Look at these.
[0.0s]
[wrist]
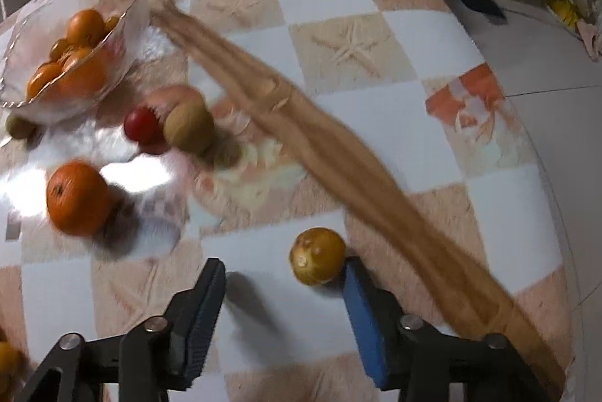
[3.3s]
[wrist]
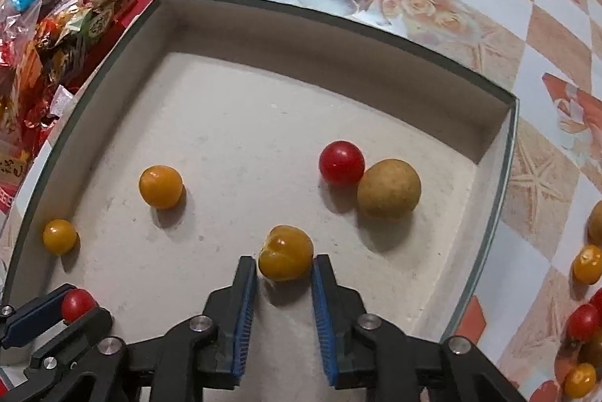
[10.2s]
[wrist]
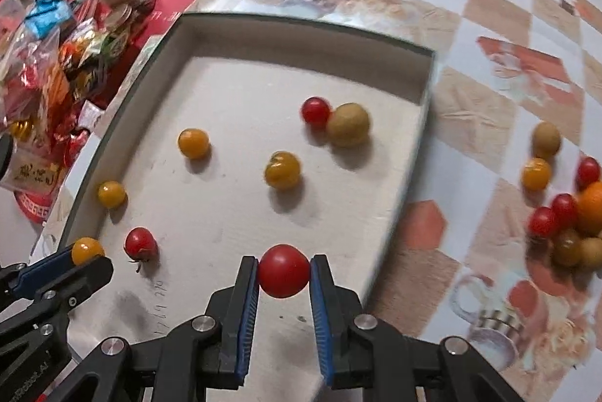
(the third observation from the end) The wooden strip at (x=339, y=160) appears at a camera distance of 13.1 cm.
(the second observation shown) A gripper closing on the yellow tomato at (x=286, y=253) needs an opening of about 2.0 cm.
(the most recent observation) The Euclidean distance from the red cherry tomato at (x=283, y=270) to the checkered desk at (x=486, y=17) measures 26.9 cm.
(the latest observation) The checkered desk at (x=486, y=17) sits 19.0 cm from the camera.
